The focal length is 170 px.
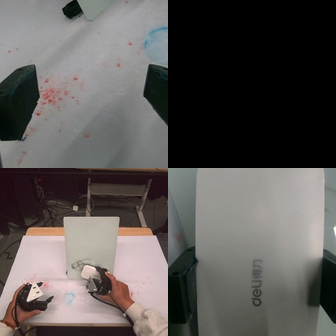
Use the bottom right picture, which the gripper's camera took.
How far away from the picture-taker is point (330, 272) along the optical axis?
0.081 metres

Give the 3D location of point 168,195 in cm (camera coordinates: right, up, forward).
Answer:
(-5.9, 4.0, 11.4)

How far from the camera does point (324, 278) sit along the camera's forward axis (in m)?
0.084

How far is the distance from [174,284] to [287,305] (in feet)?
0.179

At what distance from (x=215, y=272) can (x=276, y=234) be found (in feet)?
0.116

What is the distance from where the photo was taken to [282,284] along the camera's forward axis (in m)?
0.083

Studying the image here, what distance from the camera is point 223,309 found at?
0.275 feet

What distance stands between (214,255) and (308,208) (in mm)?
51

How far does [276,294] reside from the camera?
3.28 inches

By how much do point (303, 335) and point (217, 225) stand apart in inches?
2.82

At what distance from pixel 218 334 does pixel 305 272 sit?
5.5 cm

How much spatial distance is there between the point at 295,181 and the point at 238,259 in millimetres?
46

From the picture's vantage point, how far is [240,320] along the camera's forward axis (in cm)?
8.5

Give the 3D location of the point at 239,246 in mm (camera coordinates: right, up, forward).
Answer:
(-6, 3, 81)

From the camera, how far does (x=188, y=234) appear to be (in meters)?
0.116

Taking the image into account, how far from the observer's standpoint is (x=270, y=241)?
0.081 meters

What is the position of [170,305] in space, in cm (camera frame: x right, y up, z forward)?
(-3.5, -2.3, 6.8)

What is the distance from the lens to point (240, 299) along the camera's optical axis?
8.3 centimetres
